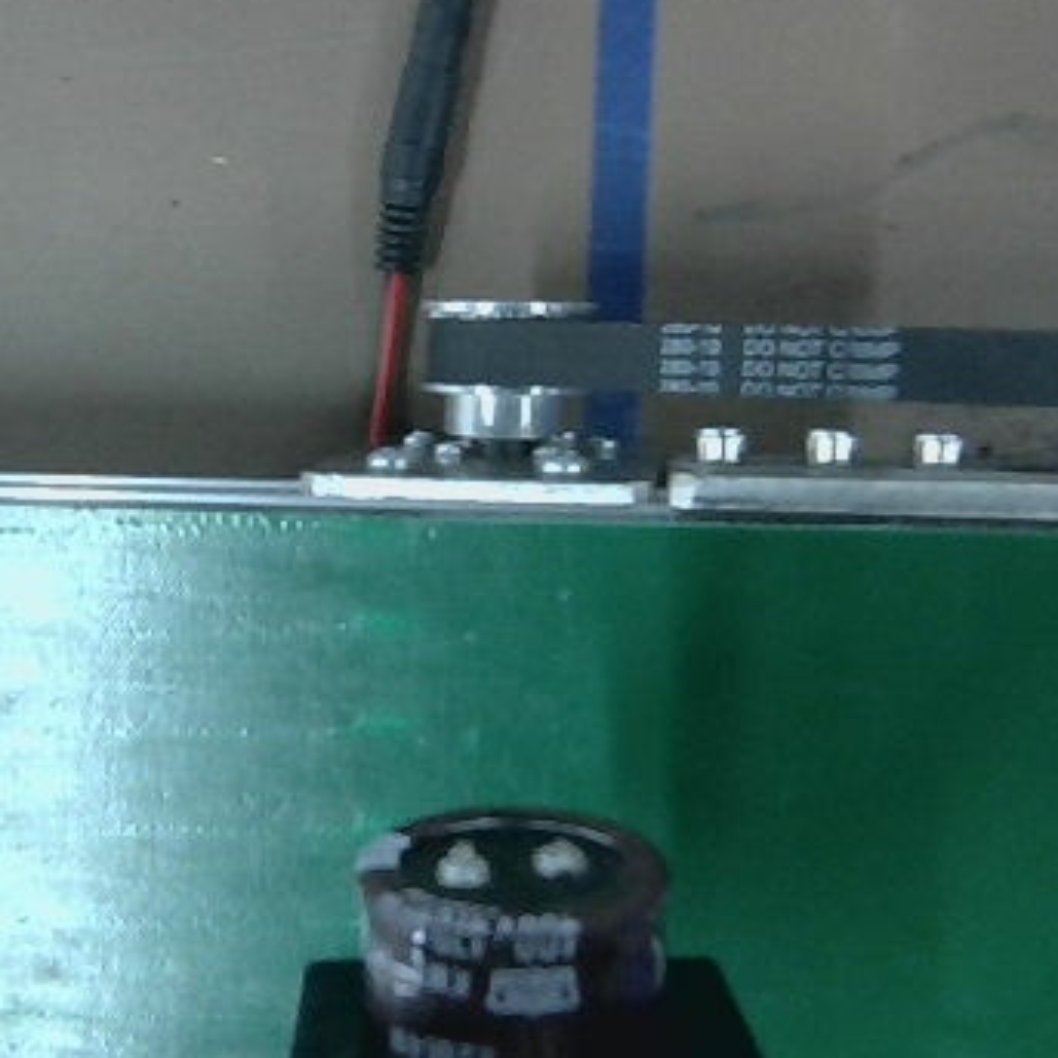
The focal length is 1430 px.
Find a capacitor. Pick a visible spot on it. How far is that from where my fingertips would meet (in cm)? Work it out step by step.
Where the fingertips would meet: at (509, 1048), depth ≈ 16.0 cm
Capacitor: at (513, 920), depth ≈ 12.8 cm
Forward = object depth − fingertip depth = 12.8 − 16.0 = -3.2 cm
Right of the fingertips ≈ -0.2 cm
Down from the fingertips ≈ -2.3 cm
Total distance = √(forward² + right² + down²) = √((-3.2)² + (-0.2)² + (-2.3)²) = 3.9 cm
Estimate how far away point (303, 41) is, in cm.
25.3
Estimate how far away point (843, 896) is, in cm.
18.9
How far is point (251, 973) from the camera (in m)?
0.21
